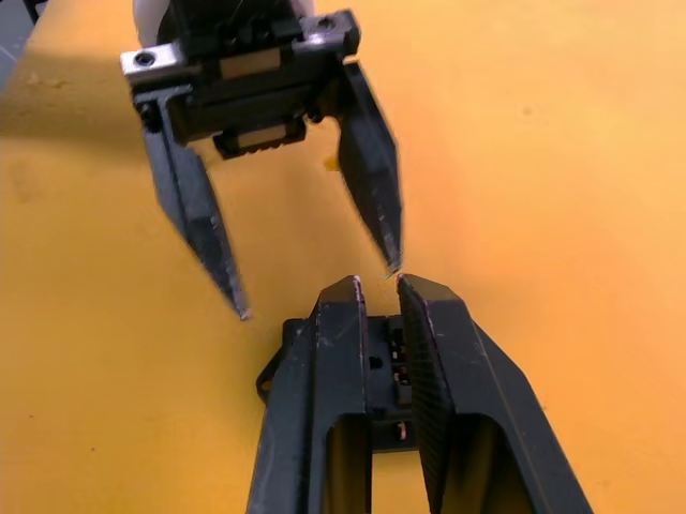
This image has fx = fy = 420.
Of point [281, 320] and point [340, 78], the one sitting further away is point [281, 320].
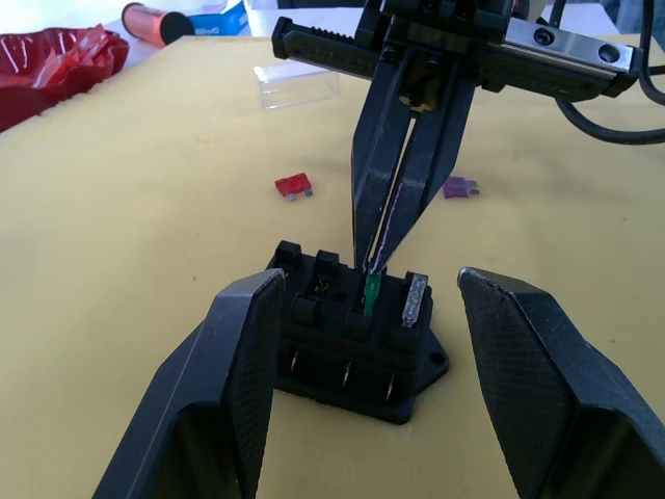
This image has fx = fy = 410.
Of point [510, 58] and point [258, 439], the one sitting further away is point [510, 58].
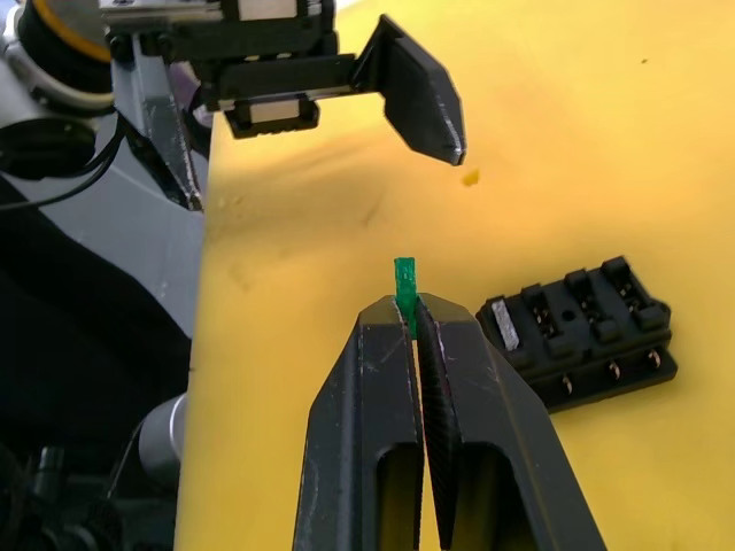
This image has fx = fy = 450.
Of point [246, 250] and point [278, 92], the one sitting further away is point [246, 250].
